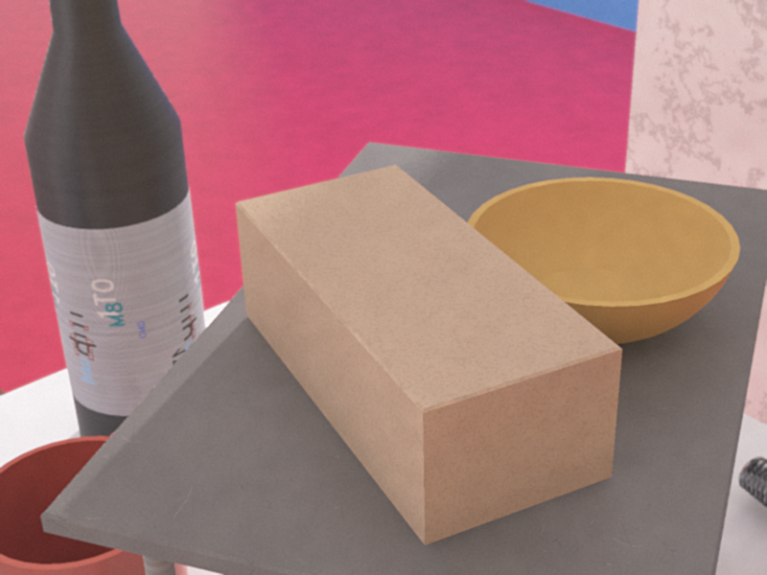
Does the box surpass 5 cm in width? True or false?
=> true
Is the bowl nearer the camera than the box, or is it the reverse?
=> the box
